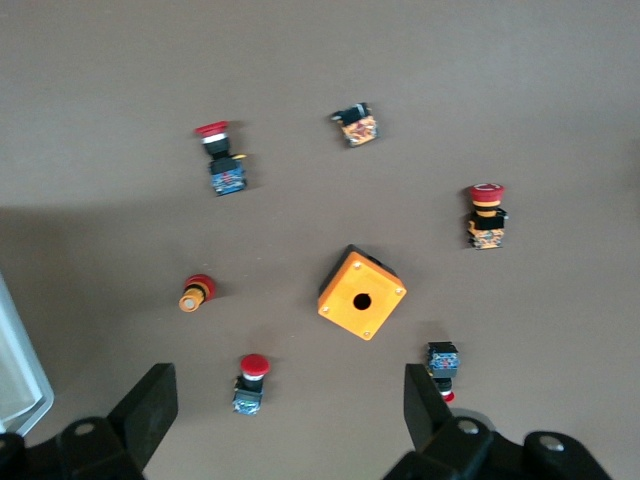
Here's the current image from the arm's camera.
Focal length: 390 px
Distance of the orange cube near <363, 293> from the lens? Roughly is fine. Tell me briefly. Seen from the camera, the orange cube near <363, 293> lies at a depth of 45cm.
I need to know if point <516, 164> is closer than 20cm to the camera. no
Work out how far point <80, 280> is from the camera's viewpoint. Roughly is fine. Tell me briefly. Point <80, 280> sits 49cm from the camera.
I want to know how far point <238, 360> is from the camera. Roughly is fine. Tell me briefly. The distance from the camera to point <238, 360> is 53cm.
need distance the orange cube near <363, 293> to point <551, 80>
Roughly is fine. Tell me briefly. The segment joining the orange cube near <363, 293> and point <551, 80> has a length of 32cm.
